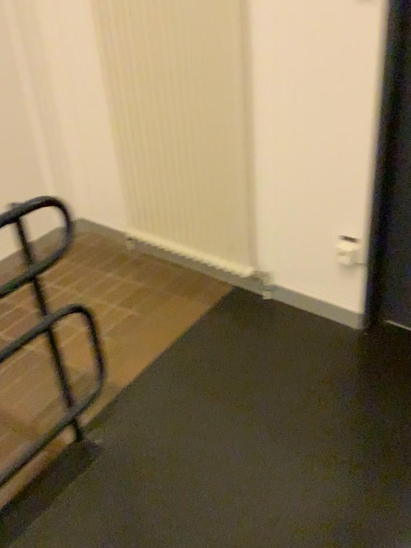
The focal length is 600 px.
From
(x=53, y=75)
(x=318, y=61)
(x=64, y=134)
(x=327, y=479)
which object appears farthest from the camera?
(x=64, y=134)

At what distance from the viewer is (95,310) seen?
2708 mm

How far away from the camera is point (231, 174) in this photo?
2440 millimetres

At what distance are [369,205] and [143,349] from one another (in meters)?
1.05

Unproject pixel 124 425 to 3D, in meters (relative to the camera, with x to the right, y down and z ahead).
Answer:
(-0.29, 0.54, 2.10)

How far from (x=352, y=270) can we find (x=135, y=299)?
1010 mm

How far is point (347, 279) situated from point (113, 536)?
131 cm

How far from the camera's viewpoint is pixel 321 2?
1.95 m

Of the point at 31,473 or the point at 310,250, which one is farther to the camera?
the point at 310,250

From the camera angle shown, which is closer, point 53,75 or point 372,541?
point 372,541

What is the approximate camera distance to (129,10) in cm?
238

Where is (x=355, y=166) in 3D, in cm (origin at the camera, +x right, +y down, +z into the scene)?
(53, -38, 214)

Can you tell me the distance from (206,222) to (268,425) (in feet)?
3.25

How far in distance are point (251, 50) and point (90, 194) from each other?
141 cm

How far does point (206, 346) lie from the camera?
2.45 meters

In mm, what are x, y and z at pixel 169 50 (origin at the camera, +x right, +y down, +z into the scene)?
(-141, -871, 2346)

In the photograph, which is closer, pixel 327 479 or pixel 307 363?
pixel 327 479

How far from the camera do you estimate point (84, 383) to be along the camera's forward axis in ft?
7.51

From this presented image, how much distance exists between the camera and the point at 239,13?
214cm

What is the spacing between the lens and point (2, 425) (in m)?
2.30

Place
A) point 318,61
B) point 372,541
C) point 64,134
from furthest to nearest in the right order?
point 64,134
point 318,61
point 372,541

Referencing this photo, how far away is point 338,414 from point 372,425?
12 centimetres

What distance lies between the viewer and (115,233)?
10.8 feet
